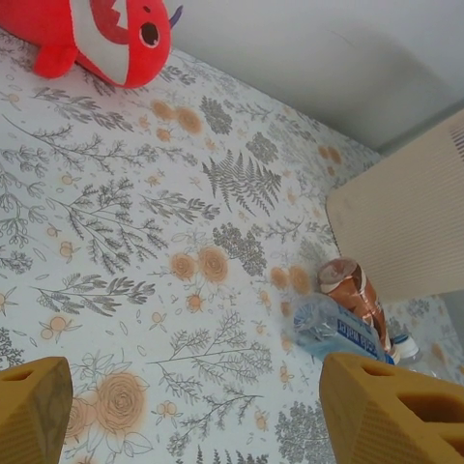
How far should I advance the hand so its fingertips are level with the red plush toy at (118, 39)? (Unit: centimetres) 33.1 cm
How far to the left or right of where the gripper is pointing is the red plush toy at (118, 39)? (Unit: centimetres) left: 7.2 cm
